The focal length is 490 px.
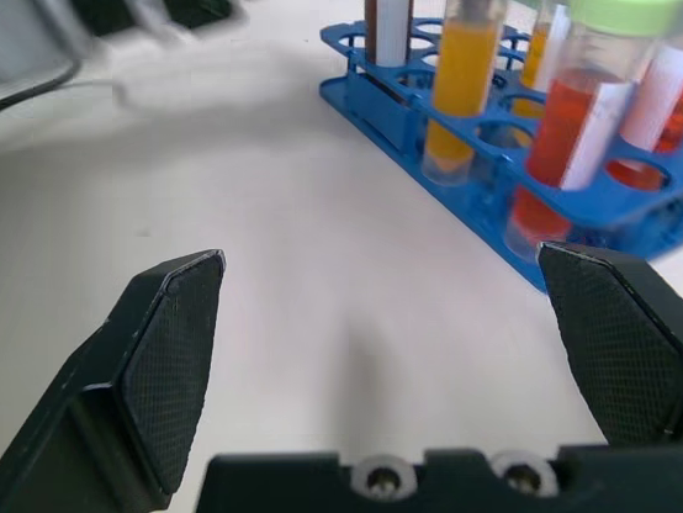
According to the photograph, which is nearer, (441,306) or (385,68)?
(441,306)

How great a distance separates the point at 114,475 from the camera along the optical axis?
63mm

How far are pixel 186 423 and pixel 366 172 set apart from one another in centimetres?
21.9

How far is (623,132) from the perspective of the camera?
8.98 inches

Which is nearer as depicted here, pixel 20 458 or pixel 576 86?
pixel 20 458

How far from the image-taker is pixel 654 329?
67 mm

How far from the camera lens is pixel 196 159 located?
0.28 m

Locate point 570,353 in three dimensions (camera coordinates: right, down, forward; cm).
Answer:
(4.4, 1.9, 9.2)

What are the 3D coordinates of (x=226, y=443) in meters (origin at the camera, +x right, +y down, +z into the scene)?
(-0.037, 0.060, 0.156)

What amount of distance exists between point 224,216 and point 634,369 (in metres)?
0.20

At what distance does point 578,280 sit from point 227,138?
25.4 cm

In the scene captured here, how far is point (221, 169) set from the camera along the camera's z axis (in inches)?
10.83

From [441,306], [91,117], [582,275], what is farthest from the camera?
[91,117]

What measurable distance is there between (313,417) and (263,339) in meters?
0.04

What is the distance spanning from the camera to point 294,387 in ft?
0.57

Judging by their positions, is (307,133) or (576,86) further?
(307,133)

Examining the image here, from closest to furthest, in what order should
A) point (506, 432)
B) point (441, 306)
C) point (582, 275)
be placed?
point (582, 275) < point (506, 432) < point (441, 306)

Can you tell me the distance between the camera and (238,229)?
0.780ft

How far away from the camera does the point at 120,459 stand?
6.4 centimetres

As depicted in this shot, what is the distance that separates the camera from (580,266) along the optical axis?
8.7cm

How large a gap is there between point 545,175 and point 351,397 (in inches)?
4.71

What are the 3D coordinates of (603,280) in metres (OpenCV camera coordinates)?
(0.043, 0.004, 0.079)

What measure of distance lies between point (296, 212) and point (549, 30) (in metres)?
0.16
